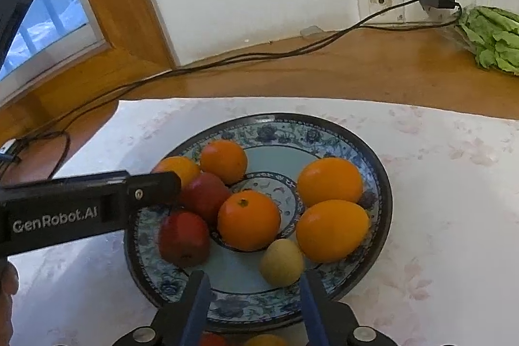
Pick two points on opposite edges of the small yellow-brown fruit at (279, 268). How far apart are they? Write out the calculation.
True span ≈ 2.6 cm
Edge pixels: (270, 284), (295, 242)
Apparent span = √((295 − 270)² + (284 − 242)²) = 49 px
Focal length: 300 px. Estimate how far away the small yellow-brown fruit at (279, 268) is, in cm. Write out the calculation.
Distance = focal length × true span ÷ apparent span = 300 × 2.6 ÷ 49 = 15.9 cm
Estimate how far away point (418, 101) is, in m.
0.26
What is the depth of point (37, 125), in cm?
47.9
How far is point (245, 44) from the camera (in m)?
0.46
